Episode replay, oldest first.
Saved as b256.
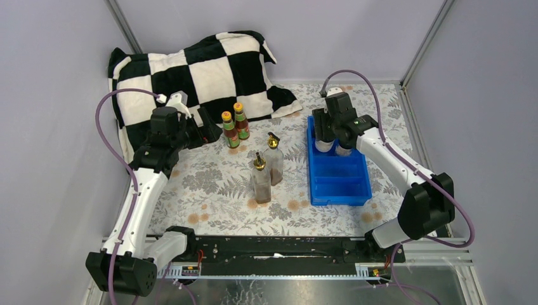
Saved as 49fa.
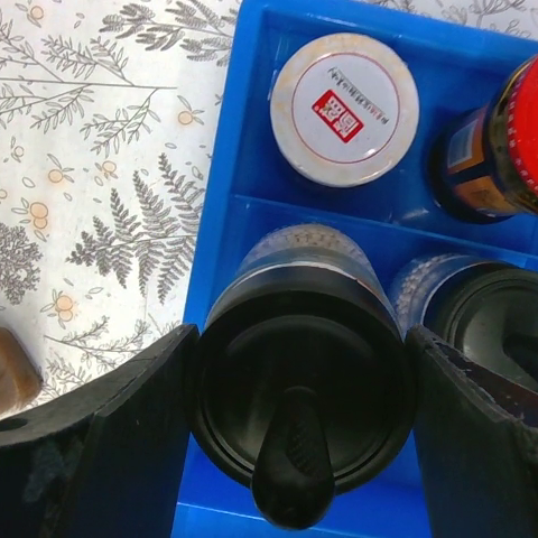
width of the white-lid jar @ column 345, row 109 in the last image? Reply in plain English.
The real-world width of the white-lid jar @ column 345, row 109 in the last image is close to 6 cm.

